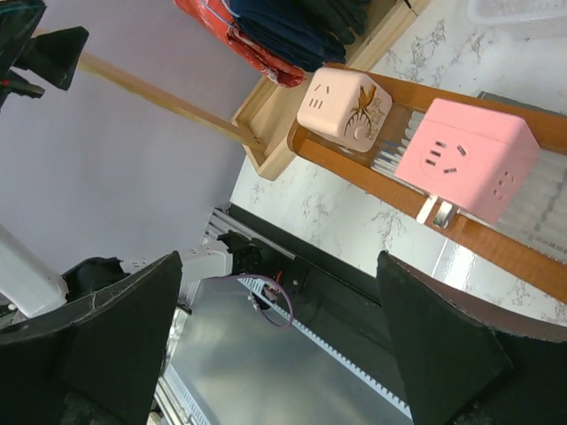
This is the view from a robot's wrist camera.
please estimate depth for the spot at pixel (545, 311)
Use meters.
0.439 m
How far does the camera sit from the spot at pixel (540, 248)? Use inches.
8.8 in
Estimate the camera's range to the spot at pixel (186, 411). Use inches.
36.0 in
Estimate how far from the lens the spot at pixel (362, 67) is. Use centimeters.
71.3 cm
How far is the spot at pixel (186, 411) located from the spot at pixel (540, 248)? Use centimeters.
95.5 cm
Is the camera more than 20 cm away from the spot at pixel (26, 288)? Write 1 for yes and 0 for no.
1
